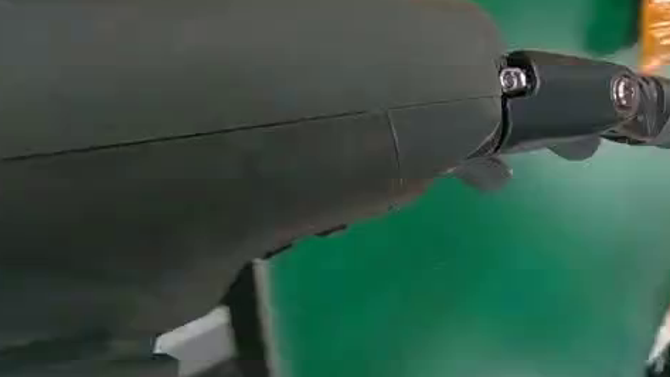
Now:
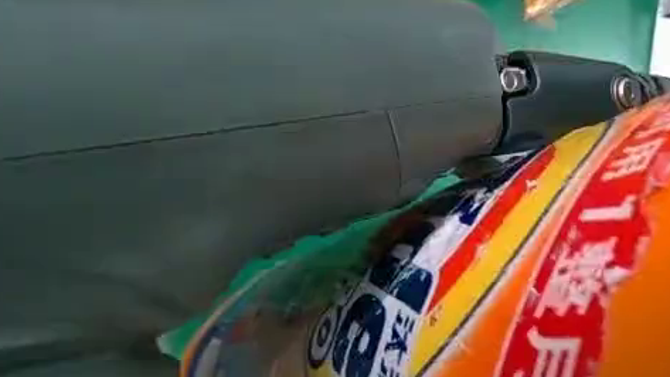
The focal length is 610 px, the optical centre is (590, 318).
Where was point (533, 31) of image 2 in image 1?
hidden
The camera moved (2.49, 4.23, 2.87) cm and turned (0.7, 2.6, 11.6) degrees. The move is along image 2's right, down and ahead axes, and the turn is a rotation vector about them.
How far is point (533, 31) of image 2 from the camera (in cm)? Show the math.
Match in image 1: hidden, so can't triangulate
Depth by eye ≈ 54.8 cm
